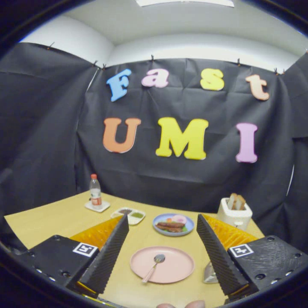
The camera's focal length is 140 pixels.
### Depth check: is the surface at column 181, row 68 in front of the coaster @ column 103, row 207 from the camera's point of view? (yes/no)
No

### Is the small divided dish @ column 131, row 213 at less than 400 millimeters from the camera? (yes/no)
No

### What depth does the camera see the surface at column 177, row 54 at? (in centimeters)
About 100.2 centimeters.

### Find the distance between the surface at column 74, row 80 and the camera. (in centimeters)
The surface at column 74, row 80 sits about 96.0 centimeters away.

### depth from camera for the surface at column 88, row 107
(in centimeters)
Roughly 110.5 centimeters from the viewpoint.

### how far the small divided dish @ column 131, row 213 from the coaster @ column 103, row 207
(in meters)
About 0.166 meters apart.

